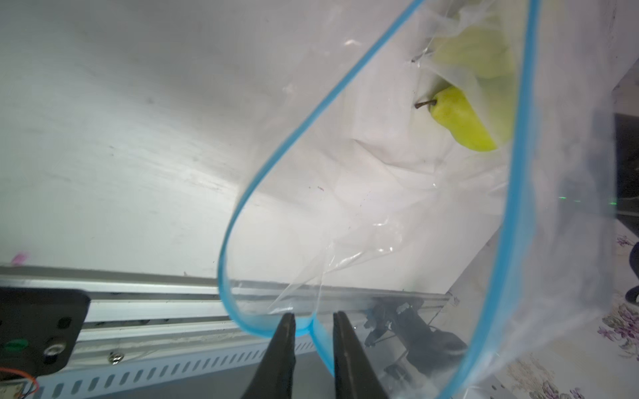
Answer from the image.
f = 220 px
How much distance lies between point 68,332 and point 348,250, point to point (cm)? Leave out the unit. 25.9
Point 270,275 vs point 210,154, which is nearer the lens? point 210,154
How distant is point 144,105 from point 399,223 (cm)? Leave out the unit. 30.9
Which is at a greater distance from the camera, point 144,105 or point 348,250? point 348,250
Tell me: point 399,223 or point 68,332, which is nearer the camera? point 68,332
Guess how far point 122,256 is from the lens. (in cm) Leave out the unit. 16.1
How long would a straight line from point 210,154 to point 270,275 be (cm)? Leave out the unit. 14.4
